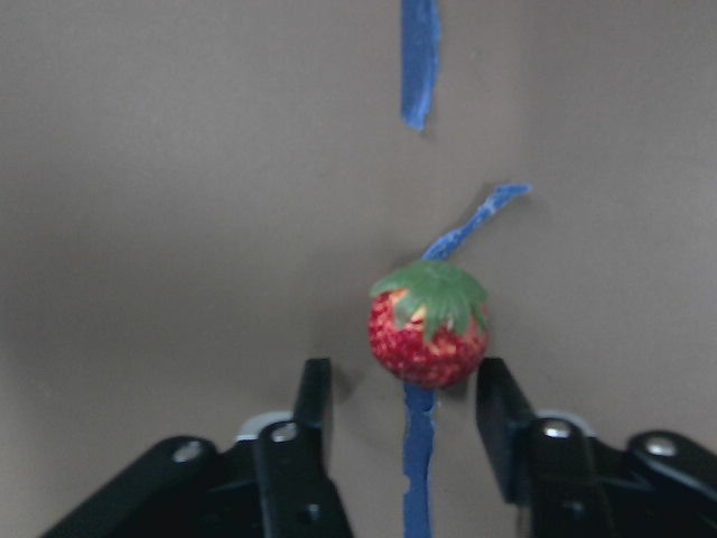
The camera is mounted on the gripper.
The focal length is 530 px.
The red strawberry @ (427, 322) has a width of 3 cm.
